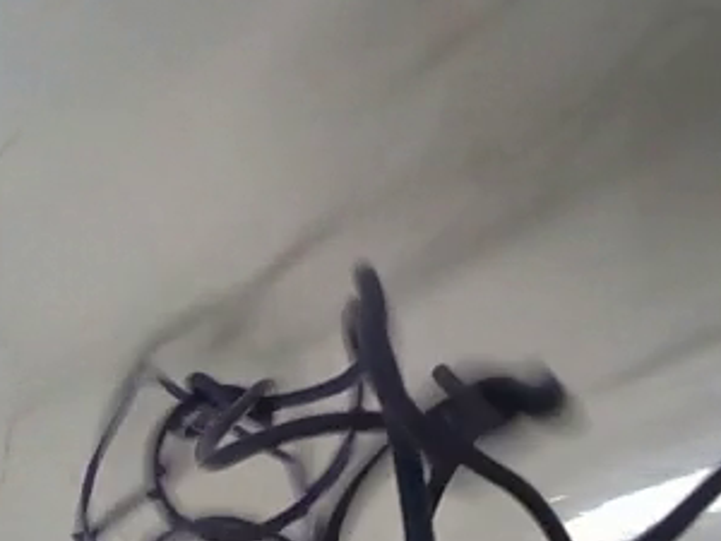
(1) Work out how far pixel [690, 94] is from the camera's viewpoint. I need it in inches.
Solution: About 4.3 inches from the camera.
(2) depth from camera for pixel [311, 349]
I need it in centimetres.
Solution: That's 15.4 centimetres.
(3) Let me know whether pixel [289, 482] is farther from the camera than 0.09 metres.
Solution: yes
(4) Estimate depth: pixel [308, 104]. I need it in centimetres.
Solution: Depth: 13.5 centimetres.
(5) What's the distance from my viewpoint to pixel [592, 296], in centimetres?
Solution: The camera is 12.6 centimetres from pixel [592, 296].
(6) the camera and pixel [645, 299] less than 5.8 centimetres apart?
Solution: no
